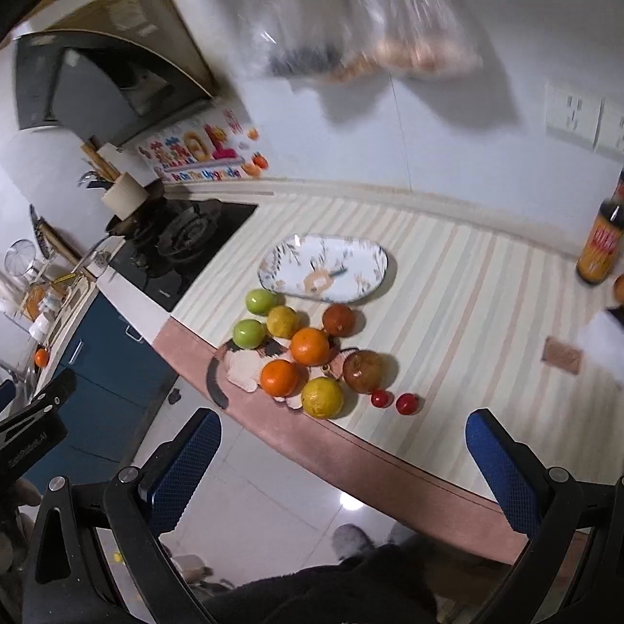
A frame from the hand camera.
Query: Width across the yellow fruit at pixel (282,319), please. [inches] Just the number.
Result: 2.2
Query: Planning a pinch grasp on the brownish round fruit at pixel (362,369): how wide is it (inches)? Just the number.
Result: 2.3
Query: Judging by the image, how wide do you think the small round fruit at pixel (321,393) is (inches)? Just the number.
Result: 2.4
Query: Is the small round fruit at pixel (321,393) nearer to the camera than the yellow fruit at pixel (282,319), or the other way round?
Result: small round fruit
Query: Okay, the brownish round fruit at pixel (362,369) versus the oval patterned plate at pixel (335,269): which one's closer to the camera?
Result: brownish round fruit
